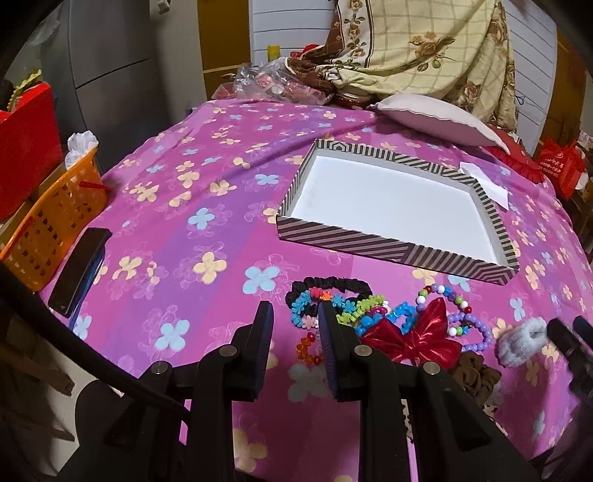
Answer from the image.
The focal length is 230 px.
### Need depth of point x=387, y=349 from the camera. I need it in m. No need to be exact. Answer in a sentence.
From the viewpoint of this photo, point x=387, y=349 is 0.17 m away.

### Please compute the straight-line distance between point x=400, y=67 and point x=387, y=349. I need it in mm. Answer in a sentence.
The vector from point x=400, y=67 to point x=387, y=349 has a length of 1076 mm.

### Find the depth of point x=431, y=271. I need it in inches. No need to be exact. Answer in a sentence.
The z-distance from the camera to point x=431, y=271 is 10 in.

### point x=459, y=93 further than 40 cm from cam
Yep.

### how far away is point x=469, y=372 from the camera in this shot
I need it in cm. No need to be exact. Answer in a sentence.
In camera coordinates, point x=469, y=372 has a depth of 13 cm.

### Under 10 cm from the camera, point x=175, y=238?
Nope.

